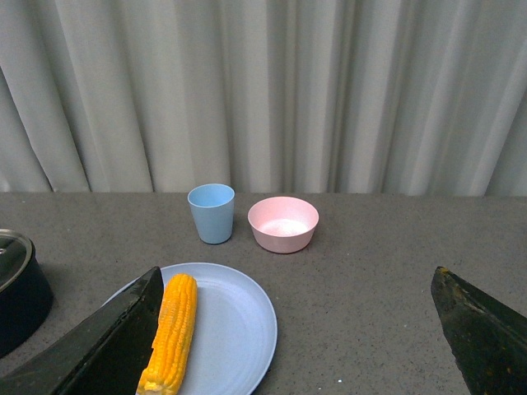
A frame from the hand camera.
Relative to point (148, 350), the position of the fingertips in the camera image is higher.
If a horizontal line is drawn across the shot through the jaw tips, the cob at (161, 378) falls below it.
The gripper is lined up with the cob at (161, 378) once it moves 106 mm to the left and 233 mm down.
